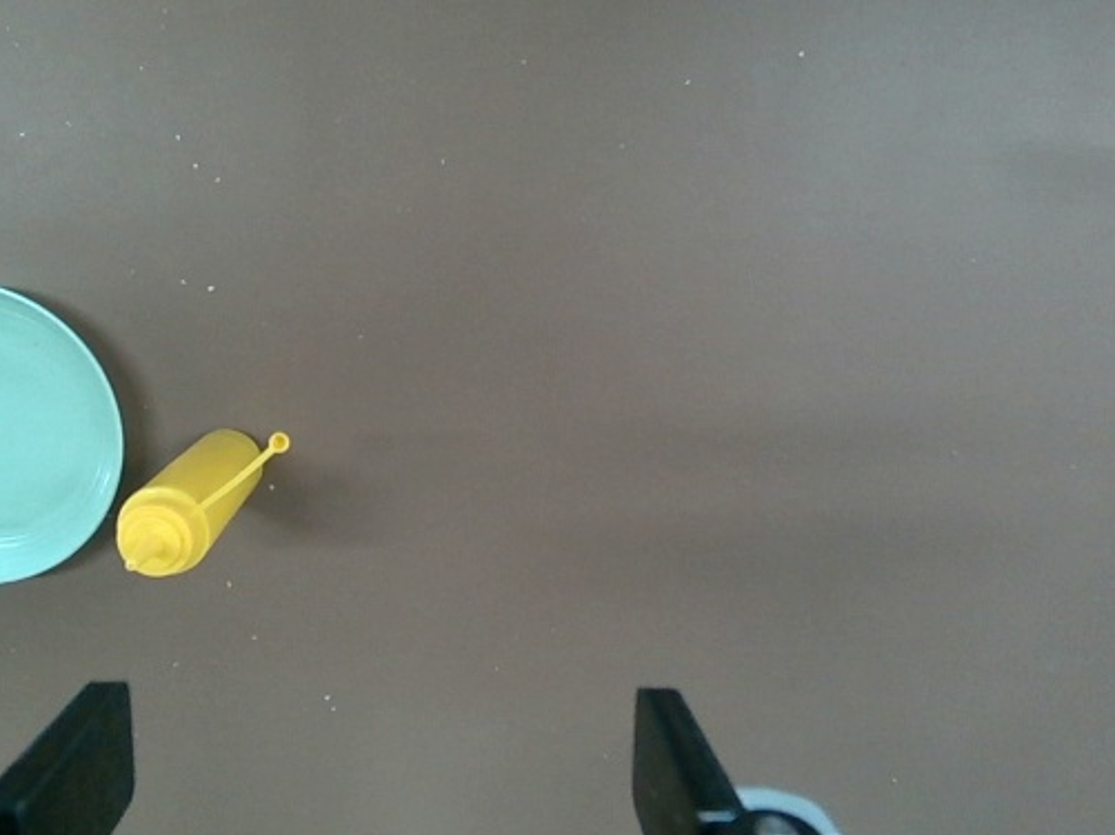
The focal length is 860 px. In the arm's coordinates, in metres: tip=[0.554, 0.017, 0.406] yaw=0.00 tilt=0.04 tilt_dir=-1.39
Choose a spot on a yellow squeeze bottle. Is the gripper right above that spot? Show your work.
Yellow squeeze bottle: at (178, 514)
Going straight down, the gripper lands at: (421, 392)
Offset right in the image ≈ -0.118 m
Offset up in the image ≈ -0.037 m
Image right, in the arm's axes = (cos(yaw), sin(yaw)) = (cos(0.00), sin(0.00)) = (1.000, 0.000)
Image up, in the arm's axes = (-sin(yaw), cos(yaw)) = (0.000, 1.000)
Move = offset right * image right + offset up * image up = -0.118 * (1.000, 0.000) + (-0.037) * (0.000, 1.000) = (-0.118, -0.037) m
Goal = tip + move = (0.554, 0.017) + (-0.118, -0.037) = (0.436, -0.020) m
Length of the move = sqrt((-0.118)^2 + (-0.037)^2) = 0.124 m
Lined up (within 0.02 m)? 0.124 >= 0.02, so no
